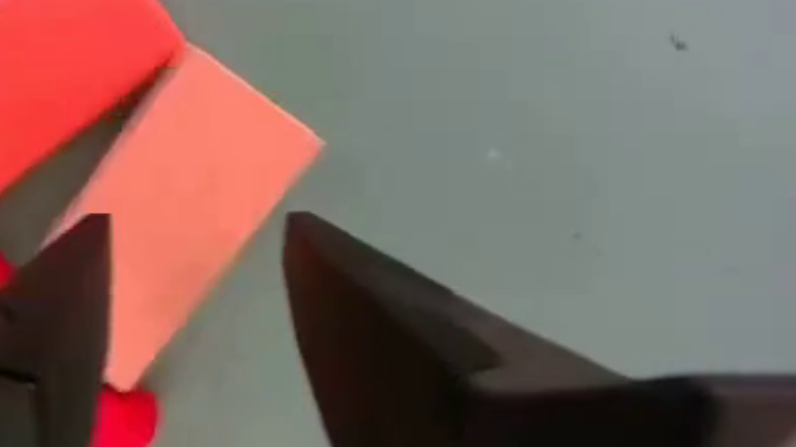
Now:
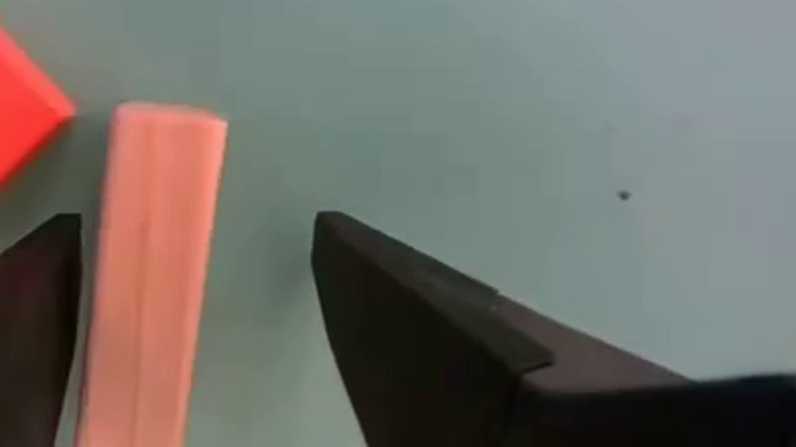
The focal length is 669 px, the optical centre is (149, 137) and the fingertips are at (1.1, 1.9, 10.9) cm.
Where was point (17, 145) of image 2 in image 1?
[138, 57]
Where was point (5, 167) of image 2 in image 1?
[127, 74]
